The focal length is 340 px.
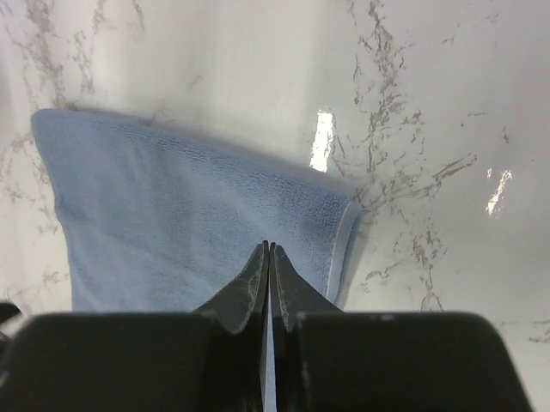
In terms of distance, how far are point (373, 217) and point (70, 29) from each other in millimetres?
249

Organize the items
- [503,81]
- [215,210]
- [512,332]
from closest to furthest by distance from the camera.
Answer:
[503,81]
[512,332]
[215,210]

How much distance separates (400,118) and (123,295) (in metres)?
0.259

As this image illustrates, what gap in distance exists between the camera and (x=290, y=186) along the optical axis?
17.5 centimetres

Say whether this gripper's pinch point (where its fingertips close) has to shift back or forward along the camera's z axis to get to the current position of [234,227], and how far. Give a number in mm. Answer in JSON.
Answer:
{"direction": "forward", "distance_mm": 57}

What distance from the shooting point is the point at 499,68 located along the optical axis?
0.131 m

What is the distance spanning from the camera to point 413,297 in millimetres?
172

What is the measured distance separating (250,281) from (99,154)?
0.638 ft

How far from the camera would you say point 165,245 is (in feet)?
0.798

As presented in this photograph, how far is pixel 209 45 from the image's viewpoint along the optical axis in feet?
0.622

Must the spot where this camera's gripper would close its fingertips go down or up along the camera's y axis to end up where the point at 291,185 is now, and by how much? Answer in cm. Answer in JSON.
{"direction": "up", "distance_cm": 3.2}

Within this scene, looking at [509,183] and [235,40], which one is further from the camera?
[235,40]

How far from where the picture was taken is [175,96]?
0.691 ft

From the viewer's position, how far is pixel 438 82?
0.142 meters

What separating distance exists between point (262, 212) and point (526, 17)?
140 mm

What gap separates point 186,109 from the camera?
209 mm

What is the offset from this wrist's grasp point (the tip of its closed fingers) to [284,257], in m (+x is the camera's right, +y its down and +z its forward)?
(0.006, -0.002, -0.023)

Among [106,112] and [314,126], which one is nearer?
[314,126]

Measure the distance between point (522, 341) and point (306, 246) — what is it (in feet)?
0.356

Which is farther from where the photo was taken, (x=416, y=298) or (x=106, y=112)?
(x=106, y=112)

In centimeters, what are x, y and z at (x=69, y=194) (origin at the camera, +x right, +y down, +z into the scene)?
(-17.0, -1.0, 27.7)

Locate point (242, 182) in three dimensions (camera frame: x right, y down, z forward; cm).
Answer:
(-1.7, -1.4, 19.0)

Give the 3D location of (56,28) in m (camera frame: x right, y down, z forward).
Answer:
(-0.161, -0.133, 0.247)

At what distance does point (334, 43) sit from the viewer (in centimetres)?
15.8

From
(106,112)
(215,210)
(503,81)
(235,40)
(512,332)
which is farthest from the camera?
(106,112)

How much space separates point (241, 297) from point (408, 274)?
4.42 inches

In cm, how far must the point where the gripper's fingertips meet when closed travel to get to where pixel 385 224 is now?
6.3
